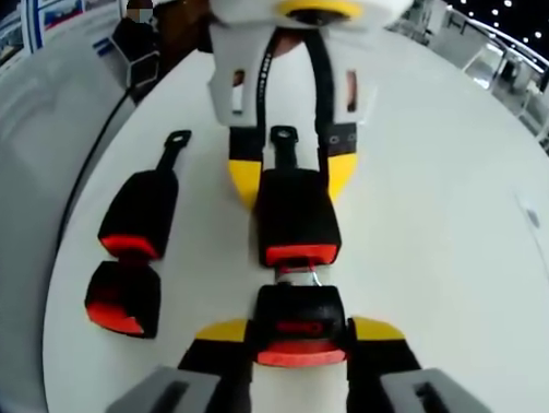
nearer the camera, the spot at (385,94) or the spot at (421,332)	The spot at (421,332)
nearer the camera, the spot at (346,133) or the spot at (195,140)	The spot at (346,133)
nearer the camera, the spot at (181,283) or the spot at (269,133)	The spot at (181,283)
